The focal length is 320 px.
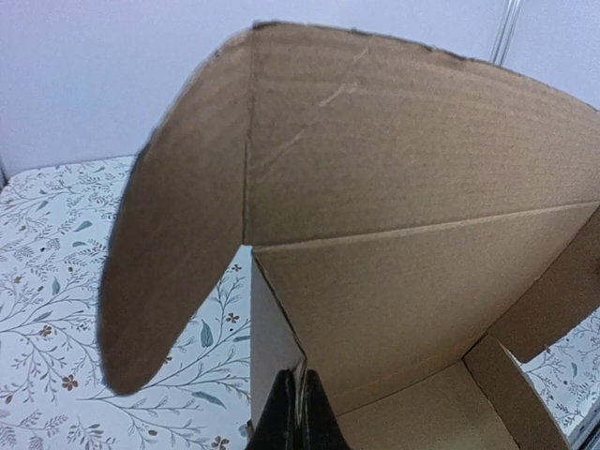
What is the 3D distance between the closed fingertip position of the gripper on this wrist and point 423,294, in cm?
8.7

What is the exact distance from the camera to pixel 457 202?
10.7 cm

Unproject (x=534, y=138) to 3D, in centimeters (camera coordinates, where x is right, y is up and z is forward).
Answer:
(9.1, 3.1, 9.7)

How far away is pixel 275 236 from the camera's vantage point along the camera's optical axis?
87mm

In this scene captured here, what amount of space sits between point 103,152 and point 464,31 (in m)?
0.867

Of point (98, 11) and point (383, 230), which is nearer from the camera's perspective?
point (383, 230)

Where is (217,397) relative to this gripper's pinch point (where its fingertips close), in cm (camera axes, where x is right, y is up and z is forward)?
(-7.5, -11.6, 17.2)

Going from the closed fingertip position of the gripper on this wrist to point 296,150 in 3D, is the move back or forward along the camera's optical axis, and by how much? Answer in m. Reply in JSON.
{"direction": "back", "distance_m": 0.023}

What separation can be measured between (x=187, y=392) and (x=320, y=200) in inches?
10.69

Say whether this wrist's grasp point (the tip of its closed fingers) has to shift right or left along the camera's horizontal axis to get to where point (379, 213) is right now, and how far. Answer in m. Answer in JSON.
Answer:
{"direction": "right", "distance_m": 0.025}

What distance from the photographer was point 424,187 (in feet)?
0.310

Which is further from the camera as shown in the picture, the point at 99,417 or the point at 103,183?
the point at 103,183

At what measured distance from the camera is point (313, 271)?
0.340ft

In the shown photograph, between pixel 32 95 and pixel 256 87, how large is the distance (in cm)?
64.6

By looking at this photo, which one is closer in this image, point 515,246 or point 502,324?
point 515,246

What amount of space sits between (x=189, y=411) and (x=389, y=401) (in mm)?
197

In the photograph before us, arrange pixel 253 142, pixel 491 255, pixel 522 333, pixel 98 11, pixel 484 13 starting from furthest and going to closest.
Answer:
pixel 484 13 → pixel 98 11 → pixel 522 333 → pixel 491 255 → pixel 253 142

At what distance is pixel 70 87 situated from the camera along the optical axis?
452 mm

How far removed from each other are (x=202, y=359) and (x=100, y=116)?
1.601ft

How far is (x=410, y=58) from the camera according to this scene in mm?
63

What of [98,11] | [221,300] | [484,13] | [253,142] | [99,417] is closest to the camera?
[253,142]

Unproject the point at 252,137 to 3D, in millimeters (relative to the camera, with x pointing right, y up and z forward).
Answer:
(-9, 17, 64)

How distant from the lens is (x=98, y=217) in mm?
428

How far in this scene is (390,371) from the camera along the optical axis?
22.4 cm

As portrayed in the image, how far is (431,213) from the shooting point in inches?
4.17

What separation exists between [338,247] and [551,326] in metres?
0.270

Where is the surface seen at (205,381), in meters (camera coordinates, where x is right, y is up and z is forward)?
(-0.089, -0.157, 0.276)
